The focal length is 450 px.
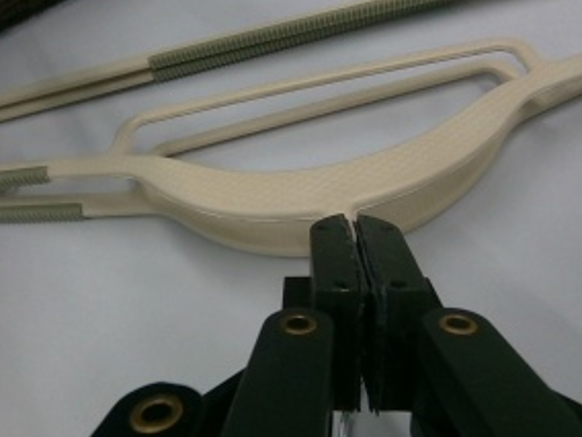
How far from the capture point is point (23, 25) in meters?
0.281

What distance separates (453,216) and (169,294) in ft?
0.324

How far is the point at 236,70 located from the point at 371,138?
8.0cm

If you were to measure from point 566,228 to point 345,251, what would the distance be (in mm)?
88

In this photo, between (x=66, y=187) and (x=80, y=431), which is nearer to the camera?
(x=80, y=431)

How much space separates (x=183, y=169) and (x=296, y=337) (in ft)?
0.283

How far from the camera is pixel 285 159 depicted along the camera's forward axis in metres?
0.175

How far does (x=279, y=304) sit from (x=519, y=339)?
0.230ft

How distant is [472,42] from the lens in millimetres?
186

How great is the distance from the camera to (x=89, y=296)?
0.523 feet

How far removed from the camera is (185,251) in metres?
0.161

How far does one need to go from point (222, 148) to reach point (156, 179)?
0.163 feet

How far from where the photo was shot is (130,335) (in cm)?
14.7

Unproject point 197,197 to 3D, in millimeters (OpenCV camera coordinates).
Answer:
(-26, -6, 127)

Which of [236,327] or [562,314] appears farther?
[236,327]

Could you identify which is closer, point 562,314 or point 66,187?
point 562,314

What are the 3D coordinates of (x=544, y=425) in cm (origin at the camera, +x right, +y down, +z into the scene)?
(2.9, 2.4, 4.9)

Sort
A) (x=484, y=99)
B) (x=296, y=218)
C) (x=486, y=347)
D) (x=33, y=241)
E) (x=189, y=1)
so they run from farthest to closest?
(x=189, y=1), (x=33, y=241), (x=484, y=99), (x=296, y=218), (x=486, y=347)

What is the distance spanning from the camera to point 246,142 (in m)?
0.185

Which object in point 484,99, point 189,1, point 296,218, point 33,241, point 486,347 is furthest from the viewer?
point 189,1

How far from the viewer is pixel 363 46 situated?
0.663 ft

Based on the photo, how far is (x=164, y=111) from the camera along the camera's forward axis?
0.652 feet

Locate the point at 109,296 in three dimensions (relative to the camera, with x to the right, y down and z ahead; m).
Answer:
(-0.063, 0.027, 0.157)
